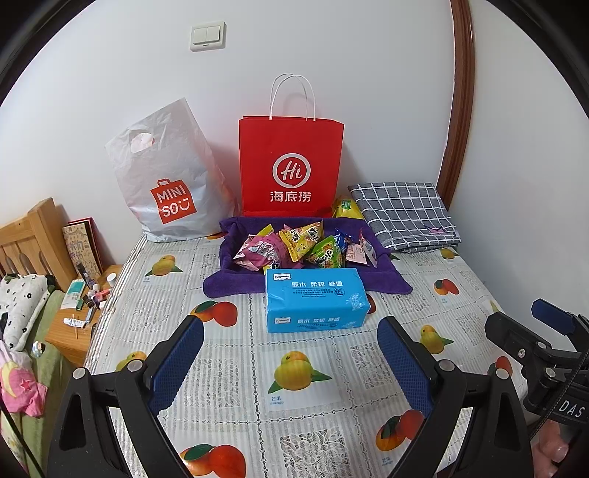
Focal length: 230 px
The blue tissue pack seen at <317, 300> appears at a camera distance of 31.7 cm.
Relative to the camera, the snack packets seen at <298, 248> sits at a depth of 41.9 cm.
The depth of the spot at pixel <273, 250> is 38.6 cm.
From where the picture was taken, the purple cloth seen at <236, 285> is about 38.1 cm away.
From the lens, the tablecloth seen at <302, 416> is about 23.3 cm away.
Between the spot at pixel <164, 428> and the spot at pixel <422, 255>, the greater distance from the camera belongs to the spot at pixel <422, 255>.
Measured point to point, the purple cloth seen at <236, 285> and the spot at pixel <164, 428> are 26.3 cm apart.
From where the picture was taken, the spot at pixel <131, 397> is about 4.7 cm away.
